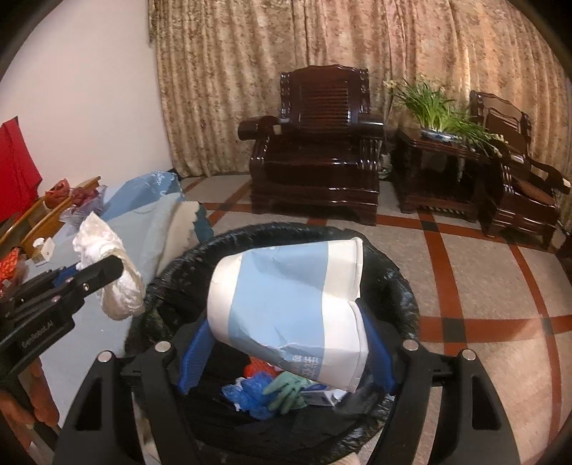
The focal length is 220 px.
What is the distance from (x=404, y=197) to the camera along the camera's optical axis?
1251 millimetres

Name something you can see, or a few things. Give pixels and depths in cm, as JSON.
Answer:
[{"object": "green glove", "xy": [286, 390], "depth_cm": 33.6}, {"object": "bin", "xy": [400, 286], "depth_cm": 22.3}, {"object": "tissue", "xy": [114, 286], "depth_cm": 12.3}]

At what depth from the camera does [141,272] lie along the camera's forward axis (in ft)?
0.996

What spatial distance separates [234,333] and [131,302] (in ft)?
0.335

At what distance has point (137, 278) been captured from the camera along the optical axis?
14.0 cm

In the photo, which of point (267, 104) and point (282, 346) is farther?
point (267, 104)

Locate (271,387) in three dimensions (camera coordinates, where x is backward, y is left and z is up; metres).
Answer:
(-0.330, 0.026, -0.256)

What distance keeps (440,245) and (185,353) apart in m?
1.298

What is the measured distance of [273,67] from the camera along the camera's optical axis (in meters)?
1.469

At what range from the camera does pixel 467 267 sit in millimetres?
849

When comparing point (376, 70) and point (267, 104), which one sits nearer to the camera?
point (376, 70)

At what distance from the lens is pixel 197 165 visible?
2.314m

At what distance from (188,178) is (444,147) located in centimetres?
261.2

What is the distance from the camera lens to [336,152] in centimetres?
129.0

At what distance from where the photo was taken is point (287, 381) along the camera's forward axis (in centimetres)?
35.2

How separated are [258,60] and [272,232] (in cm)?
202.6

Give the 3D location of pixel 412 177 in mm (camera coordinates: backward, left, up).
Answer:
(-1157, -780, 410)

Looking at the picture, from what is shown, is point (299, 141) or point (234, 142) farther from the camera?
point (234, 142)
